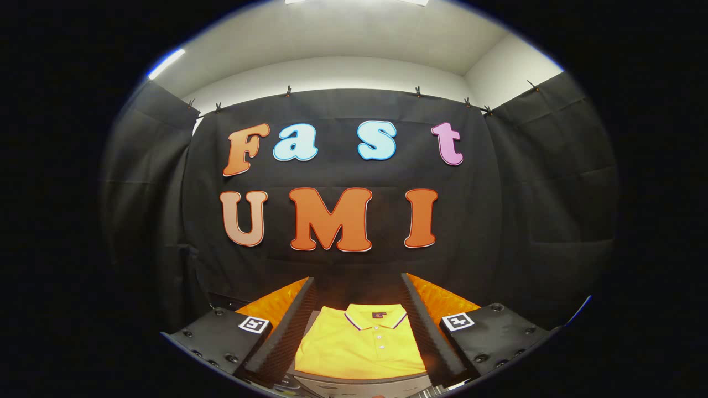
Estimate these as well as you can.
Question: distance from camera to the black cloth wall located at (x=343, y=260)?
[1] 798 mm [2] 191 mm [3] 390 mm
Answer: 1

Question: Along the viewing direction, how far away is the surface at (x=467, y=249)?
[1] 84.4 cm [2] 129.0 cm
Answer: 1

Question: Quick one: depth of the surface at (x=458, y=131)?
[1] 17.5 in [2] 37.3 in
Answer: 2

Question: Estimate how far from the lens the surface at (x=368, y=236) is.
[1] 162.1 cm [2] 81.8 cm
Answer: 2

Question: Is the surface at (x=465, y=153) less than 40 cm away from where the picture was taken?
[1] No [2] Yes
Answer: 1

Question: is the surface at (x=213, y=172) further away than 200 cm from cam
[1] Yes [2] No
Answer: 2

